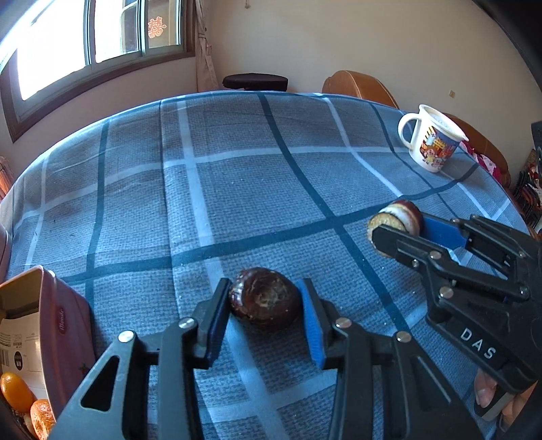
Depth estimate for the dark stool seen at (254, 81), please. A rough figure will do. 144cm
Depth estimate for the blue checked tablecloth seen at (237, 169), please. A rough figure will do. 19cm
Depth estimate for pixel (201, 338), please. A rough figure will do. 7cm
